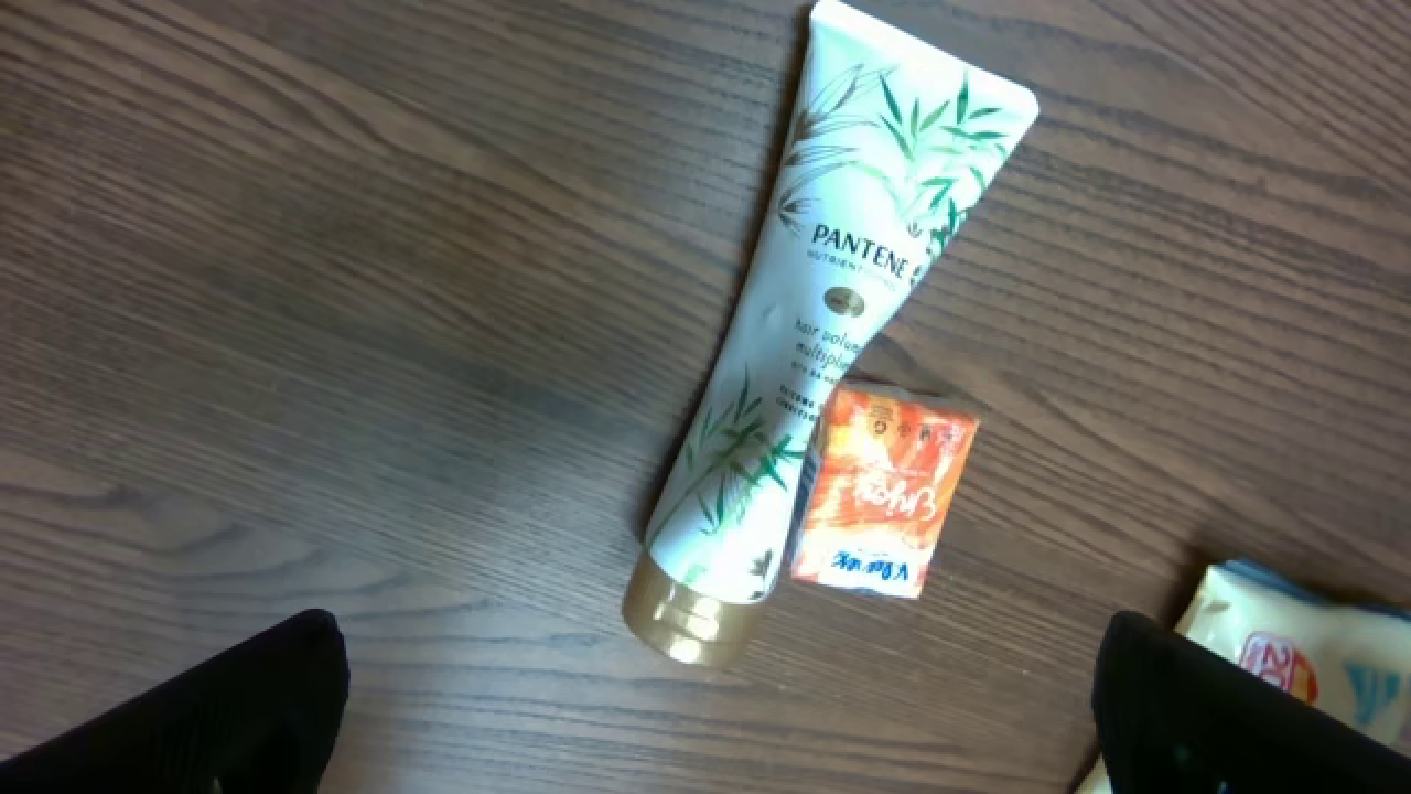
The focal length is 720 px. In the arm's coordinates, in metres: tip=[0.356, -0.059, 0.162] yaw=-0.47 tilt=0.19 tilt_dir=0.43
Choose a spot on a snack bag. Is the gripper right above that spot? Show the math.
Snack bag: at (1326, 649)
Where the gripper would land: (648, 350)
Offset right in the image ~ 0.315 m
Offset up in the image ~ -0.147 m
Image right, in the arm's axes = (cos(yaw), sin(yaw)) = (cos(-0.47), sin(-0.47)) = (0.892, -0.453)
Image up, in the arm's axes = (-sin(yaw), cos(yaw)) = (0.453, 0.892)
Move = offset right * image right + offset up * image up = 0.315 * (0.892, -0.453) + (-0.147) * (0.453, 0.892) = (0.214, -0.274) m
Goal = tip + move = (0.356, -0.059) + (0.214, -0.274) = (0.570, -0.333) m
Distance to move = sqrt(0.214**2 + (-0.274)**2) = 0.348 m
Lined up (within 0.02 m)? 0.348 >= 0.02, so no
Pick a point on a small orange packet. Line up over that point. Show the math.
Small orange packet: at (885, 464)
Where the gripper would land: (648, 350)
Offset right in the image ~ 0.080 m
Offset up in the image ~ -0.034 m
Image right, in the arm's axes = (cos(yaw), sin(yaw)) = (cos(-0.47), sin(-0.47)) = (0.892, -0.453)
Image up, in the arm's axes = (-sin(yaw), cos(yaw)) = (0.453, 0.892)
Move = offset right * image right + offset up * image up = 0.080 * (0.892, -0.453) + (-0.034) * (0.453, 0.892) = (0.056, -0.067) m
Goal = tip + move = (0.356, -0.059) + (0.056, -0.067) = (0.412, -0.126) m
Distance to move = sqrt(0.056**2 + (-0.067)**2) = 0.087 m
Already lined up (within 0.02 m)? 0.087 >= 0.02, so no
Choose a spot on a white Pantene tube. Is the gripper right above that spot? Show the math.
White Pantene tube: at (909, 124)
Where the gripper would land: (648, 350)
Offset right in the image ~ 0.078 m
Offset up in the image ~ 0.077 m
Image right, in the arm's axes = (cos(yaw), sin(yaw)) = (cos(-0.47), sin(-0.47)) = (0.892, -0.453)
Image up, in the arm's axes = (-sin(yaw), cos(yaw)) = (0.453, 0.892)
Move = offset right * image right + offset up * image up = 0.078 * (0.892, -0.453) + 0.077 * (0.453, 0.892) = (0.104, 0.033) m
Goal = tip + move = (0.356, -0.059) + (0.104, 0.033) = (0.460, -0.026) m
Distance to move = sqrt(0.104**2 + 0.033**2) = 0.109 m
Lined up (within 0.02 m)? 0.109 >= 0.02, so no
